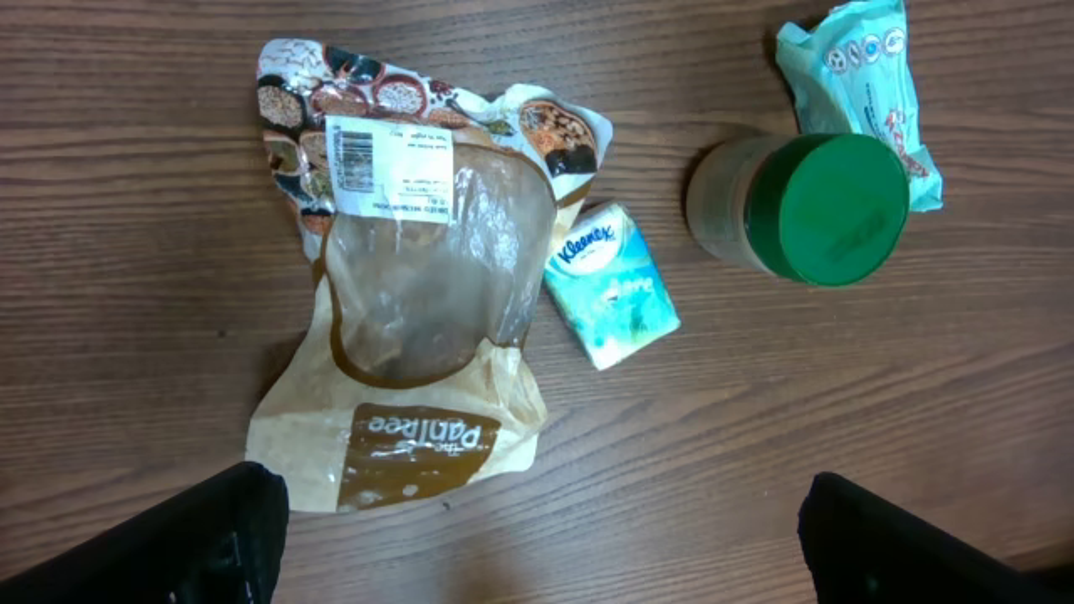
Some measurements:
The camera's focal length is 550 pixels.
### Which image half, right or left, should the arm drop a lid in so it is on the other side from the teal snack packet at (841,61)? Format: JSON
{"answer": "left"}

### From the camera's view, to catch the teal tissue pack at (601,275) before it topples sideways into the green-lidded jar at (796,200), put the support on its left or right side? Format: JSON
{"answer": "right"}

### Sweeping a sheet leftward across the whole view, which ends up covered first: the teal snack packet at (841,61) or the teal tissue pack at (601,275)? Format: JSON
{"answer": "the teal snack packet"}

